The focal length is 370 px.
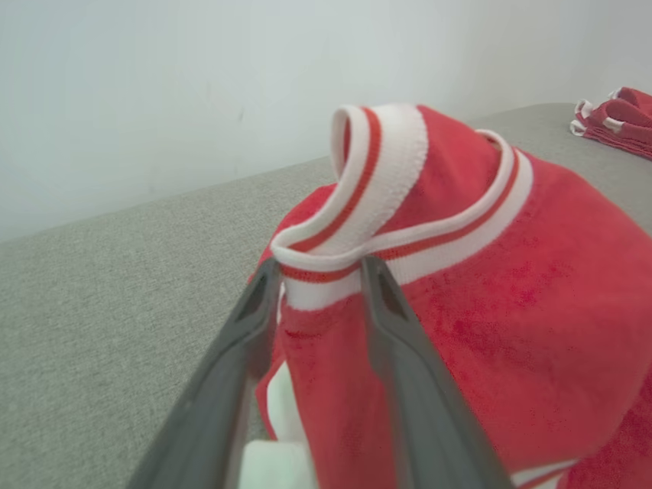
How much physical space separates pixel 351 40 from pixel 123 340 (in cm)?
44.5

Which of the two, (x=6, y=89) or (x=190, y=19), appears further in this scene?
(x=190, y=19)

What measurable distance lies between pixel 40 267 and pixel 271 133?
0.32 meters

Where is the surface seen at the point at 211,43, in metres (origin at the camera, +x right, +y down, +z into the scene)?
(-0.120, -0.212, 0.387)

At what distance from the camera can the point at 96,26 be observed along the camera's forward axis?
32.9 cm

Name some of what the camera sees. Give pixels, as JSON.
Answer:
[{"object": "garment", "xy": [475, 295]}]

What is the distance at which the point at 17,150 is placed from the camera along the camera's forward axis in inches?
13.46

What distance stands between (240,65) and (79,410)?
38.3 centimetres

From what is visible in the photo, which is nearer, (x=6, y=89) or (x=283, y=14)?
(x=6, y=89)

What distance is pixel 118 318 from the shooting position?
17.6 cm

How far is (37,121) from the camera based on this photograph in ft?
1.12

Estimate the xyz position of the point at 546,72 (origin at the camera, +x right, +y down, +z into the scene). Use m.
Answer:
(0.408, -0.318, 0.689)

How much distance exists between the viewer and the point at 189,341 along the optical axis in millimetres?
165

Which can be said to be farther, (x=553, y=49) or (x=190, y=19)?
(x=553, y=49)

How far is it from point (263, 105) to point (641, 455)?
0.45 m

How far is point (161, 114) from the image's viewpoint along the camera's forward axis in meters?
0.40

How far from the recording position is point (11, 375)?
14.9cm

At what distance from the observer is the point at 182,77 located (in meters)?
0.39
